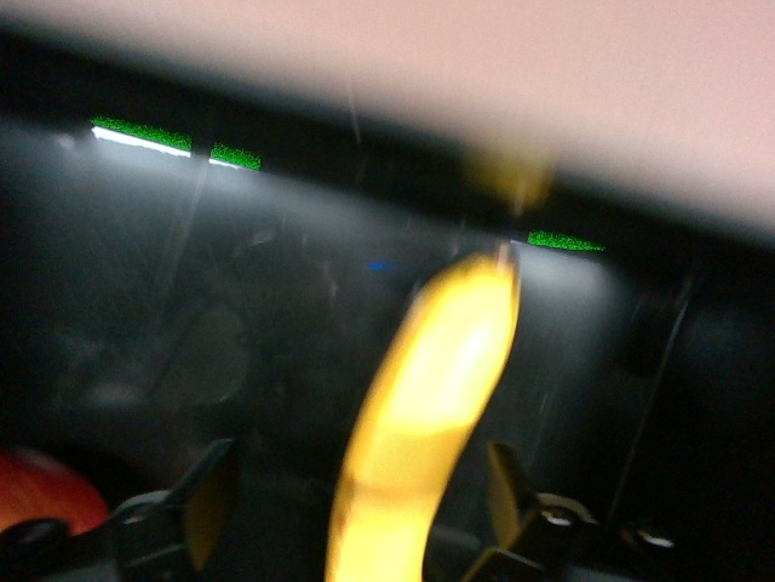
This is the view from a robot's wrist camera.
Question: Identify whether the end effector should move up or down in the wrist image to point at the banana near 436,388. Answer in a sentence.
Answer: Shift up.

Question: What is the Euclidean distance from the gripper fingertips to the apple near 42,491? Tell me briefly.
Answer: Around 11.0 centimetres to the apple near 42,491.

Question: Identify whether the banana near 436,388 is left or right of the gripper in the image. Tell me briefly.
Answer: Right for the banana near 436,388.

